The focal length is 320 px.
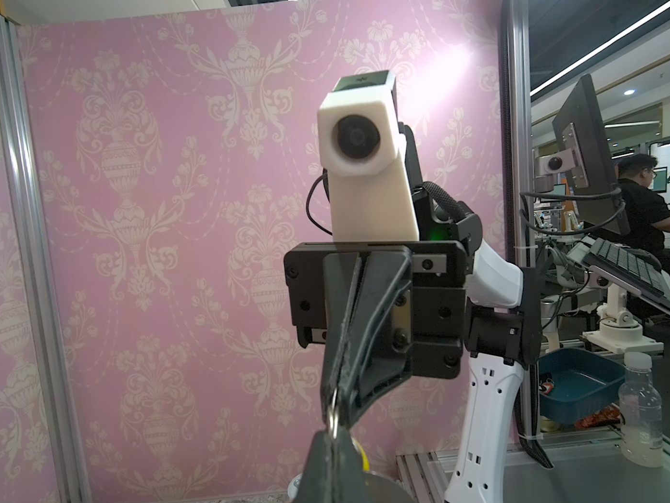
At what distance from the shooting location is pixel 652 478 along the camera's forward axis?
23.68 inches

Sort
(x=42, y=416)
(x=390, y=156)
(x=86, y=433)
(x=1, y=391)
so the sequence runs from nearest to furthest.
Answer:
(x=390, y=156) → (x=1, y=391) → (x=42, y=416) → (x=86, y=433)

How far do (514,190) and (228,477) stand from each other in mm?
857

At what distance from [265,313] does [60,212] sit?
47.1cm

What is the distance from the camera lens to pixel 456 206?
298 millimetres

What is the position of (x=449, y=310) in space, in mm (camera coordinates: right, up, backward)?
(63, -30, -177)

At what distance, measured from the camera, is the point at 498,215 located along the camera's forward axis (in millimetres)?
693

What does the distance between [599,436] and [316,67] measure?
3.177ft

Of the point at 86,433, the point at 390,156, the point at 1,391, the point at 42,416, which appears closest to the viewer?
the point at 390,156

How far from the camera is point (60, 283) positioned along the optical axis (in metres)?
0.690

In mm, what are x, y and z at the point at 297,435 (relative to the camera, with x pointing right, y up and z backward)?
(-86, -391, -725)

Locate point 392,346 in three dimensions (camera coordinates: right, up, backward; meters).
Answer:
(0.029, -0.045, -0.164)

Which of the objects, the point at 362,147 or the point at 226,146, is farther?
the point at 226,146

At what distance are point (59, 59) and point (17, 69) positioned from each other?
0.081 meters

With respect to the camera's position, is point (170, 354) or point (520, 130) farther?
point (170, 354)

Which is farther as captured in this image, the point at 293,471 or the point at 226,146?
the point at 293,471

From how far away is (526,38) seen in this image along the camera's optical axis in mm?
632

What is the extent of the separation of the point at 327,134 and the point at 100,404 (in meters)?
0.851

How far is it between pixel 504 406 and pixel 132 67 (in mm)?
863

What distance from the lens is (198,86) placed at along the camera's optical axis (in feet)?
2.188

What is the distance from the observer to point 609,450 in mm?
679

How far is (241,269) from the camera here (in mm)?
697

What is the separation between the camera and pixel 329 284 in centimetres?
15.4
